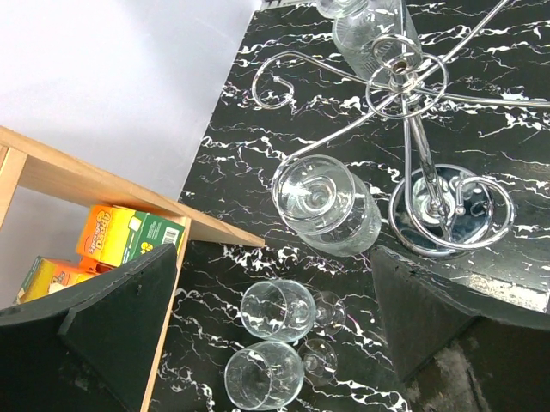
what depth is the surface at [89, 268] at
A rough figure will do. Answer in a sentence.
The distance between the lens and the surface at [89, 268] is 46 centimetres.
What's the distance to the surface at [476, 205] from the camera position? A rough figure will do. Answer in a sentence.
From the lens, the surface at [476, 205] is about 47 centimetres away.
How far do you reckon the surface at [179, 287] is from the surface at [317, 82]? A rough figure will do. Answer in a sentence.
The direct distance between the surface at [179, 287] and the surface at [317, 82] works out to 52 centimetres.
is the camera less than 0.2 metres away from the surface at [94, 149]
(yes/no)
No
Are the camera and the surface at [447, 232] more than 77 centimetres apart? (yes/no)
No
